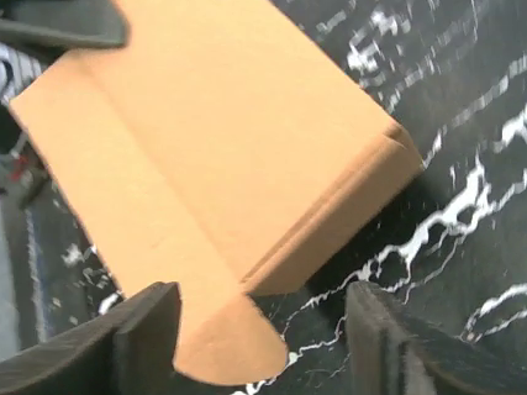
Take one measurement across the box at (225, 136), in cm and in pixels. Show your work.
Real size ≈ 13.6 cm
Edges: (106, 263), (312, 45)
Size in the image = sqrt((312 - 106)^2 + (263 - 45)^2) = 300 px
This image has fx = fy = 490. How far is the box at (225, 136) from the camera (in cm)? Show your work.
Depth = focal length * real size / size in the image = 490 * 13.6 / 300 = 22.2 cm
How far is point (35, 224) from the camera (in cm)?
54.9
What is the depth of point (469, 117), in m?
0.265
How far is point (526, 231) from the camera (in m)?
0.234
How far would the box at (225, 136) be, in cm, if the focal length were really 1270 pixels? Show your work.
Depth = focal length * real size / size in the image = 1270 * 13.6 / 300 = 57.6 cm
